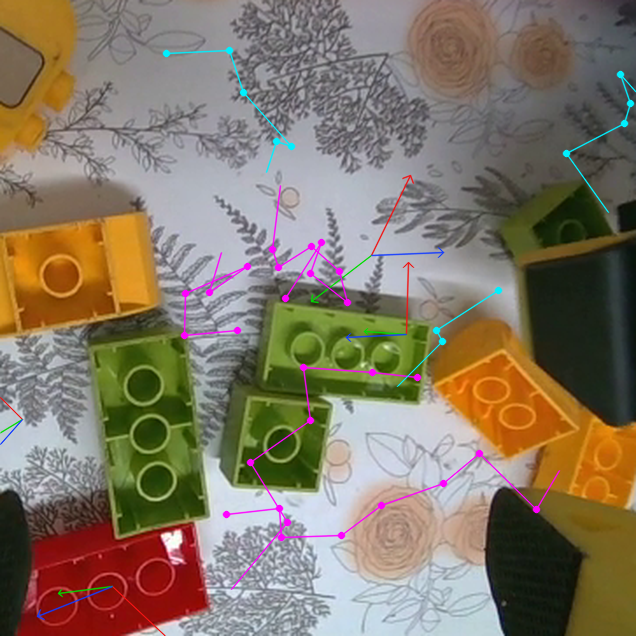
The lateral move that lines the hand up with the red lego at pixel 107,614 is 47 millimetres left.
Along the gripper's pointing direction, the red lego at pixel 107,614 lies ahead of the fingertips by 81 millimetres.
